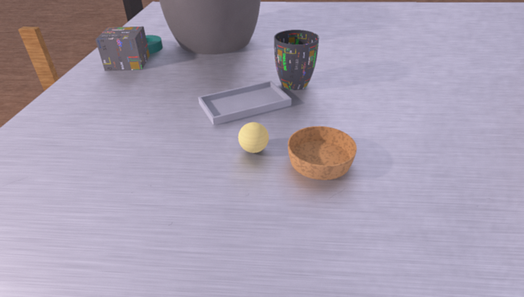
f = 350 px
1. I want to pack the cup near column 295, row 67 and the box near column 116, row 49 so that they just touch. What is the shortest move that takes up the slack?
~26.3 centimeters
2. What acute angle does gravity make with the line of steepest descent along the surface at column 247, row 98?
~90°
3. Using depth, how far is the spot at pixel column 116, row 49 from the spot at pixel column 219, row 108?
~26.1 centimeters
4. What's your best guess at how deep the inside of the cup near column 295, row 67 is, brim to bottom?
~7.8 centimeters
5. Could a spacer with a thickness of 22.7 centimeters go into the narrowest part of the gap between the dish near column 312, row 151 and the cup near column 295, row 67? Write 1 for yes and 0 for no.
0
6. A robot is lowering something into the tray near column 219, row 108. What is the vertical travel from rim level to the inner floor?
~0.9 centimeters
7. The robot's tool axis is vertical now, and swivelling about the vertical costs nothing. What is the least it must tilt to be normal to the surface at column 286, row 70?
~81°
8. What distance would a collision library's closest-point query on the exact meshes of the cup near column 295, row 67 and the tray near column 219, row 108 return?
~1.3 centimeters
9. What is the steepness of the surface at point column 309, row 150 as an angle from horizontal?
~0°
